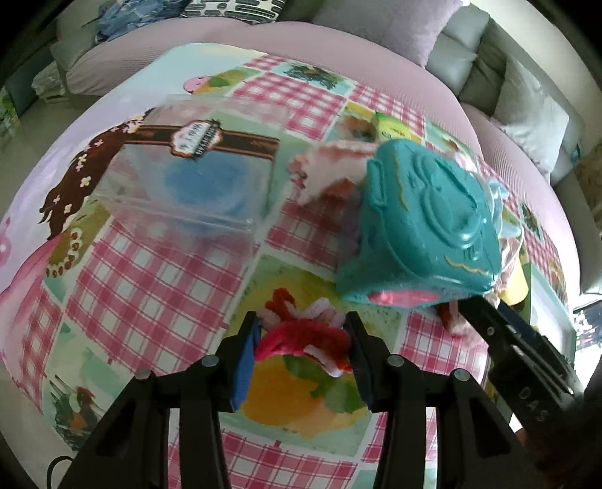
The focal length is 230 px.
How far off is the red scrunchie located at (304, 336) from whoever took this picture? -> roughly 10.3 cm
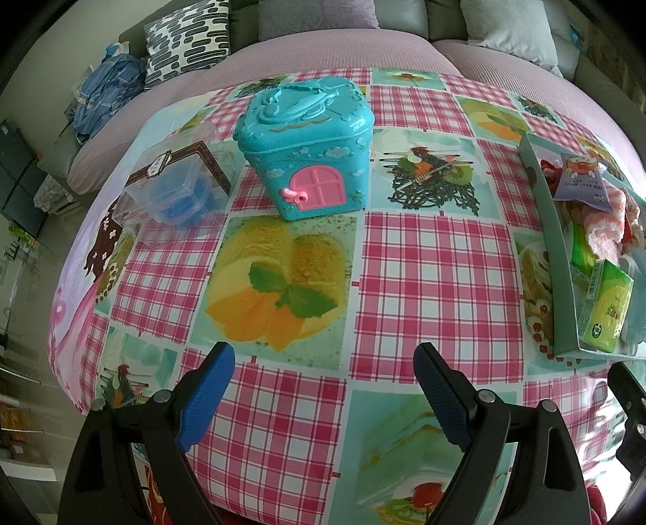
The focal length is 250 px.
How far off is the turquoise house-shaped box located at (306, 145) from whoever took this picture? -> roughly 12.5 cm
